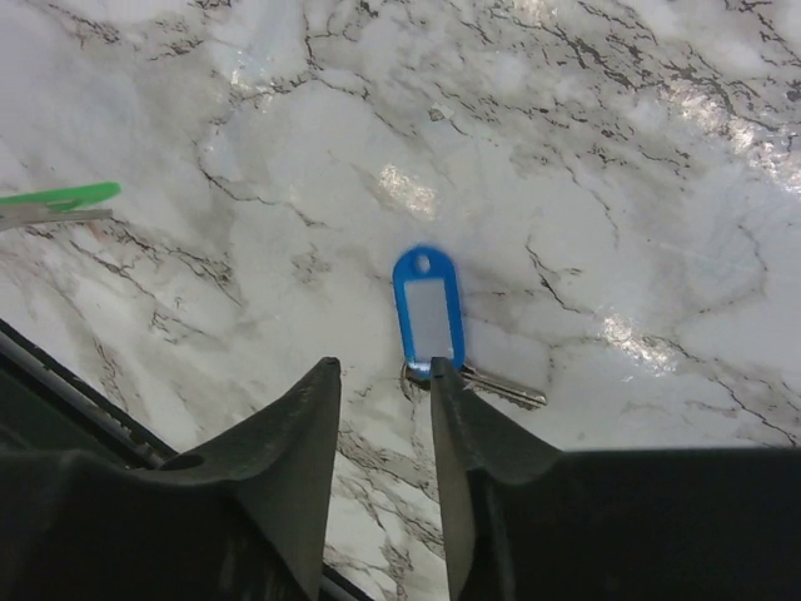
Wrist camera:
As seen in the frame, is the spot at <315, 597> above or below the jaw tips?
below

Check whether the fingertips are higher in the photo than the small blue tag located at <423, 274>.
no

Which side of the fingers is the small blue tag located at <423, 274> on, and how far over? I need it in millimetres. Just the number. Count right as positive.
13

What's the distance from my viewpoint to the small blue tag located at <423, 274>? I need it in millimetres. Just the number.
173

